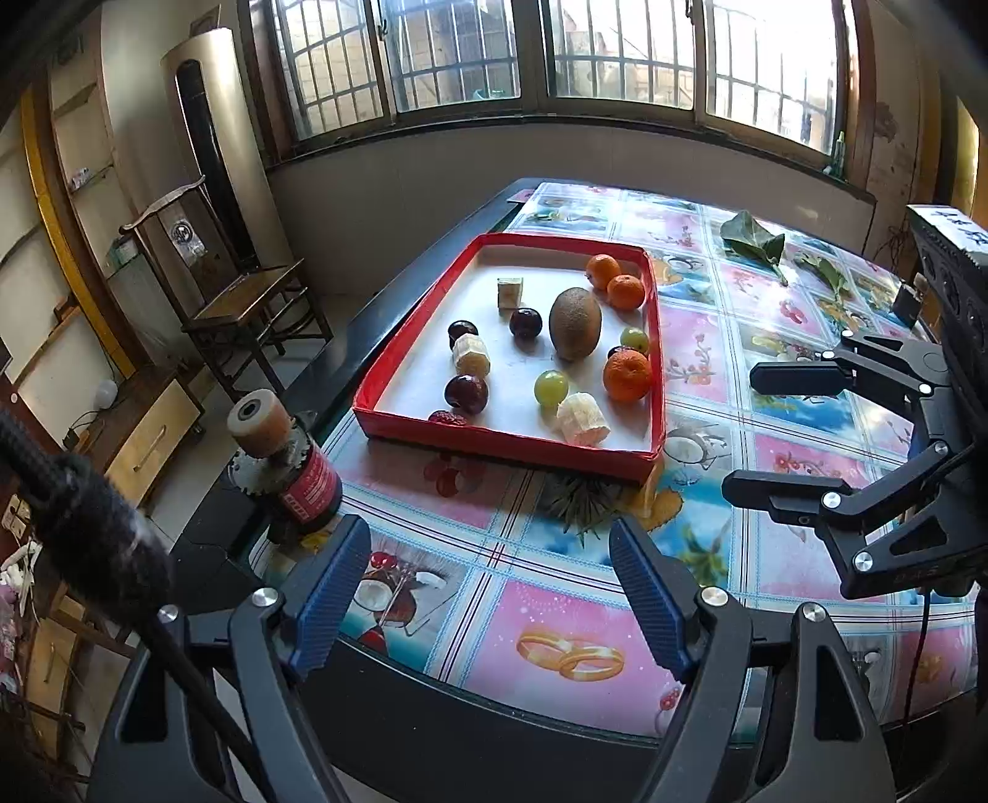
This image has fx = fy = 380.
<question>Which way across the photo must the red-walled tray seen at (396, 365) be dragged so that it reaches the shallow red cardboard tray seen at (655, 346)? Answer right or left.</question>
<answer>right</answer>
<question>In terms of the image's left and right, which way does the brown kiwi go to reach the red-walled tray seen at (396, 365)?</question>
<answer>left</answer>
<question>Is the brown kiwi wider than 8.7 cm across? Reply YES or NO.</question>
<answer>NO</answer>
